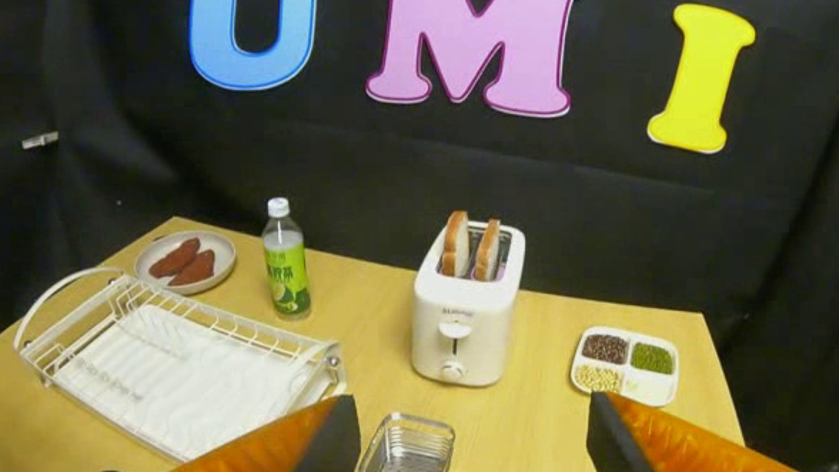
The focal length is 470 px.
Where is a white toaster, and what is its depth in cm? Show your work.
Location: (460, 307)
Opposite edges: (414, 292), (512, 310)
Apparent span = √((512 − 414)² + (310 − 292)²) = 100 px
True span ≈ 11.3 cm
Depth = focal length × true span ÷ apparent span = 470 × 11.3 ÷ 100 = 53.1 cm
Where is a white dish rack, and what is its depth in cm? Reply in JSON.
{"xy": [187, 371], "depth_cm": 49.5}
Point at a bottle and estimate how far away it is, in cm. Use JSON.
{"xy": [281, 238], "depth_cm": 59.9}
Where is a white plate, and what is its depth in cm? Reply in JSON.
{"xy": [167, 243], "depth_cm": 76.1}
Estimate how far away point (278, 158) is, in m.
0.84
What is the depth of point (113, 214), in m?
0.93
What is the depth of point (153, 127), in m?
0.83
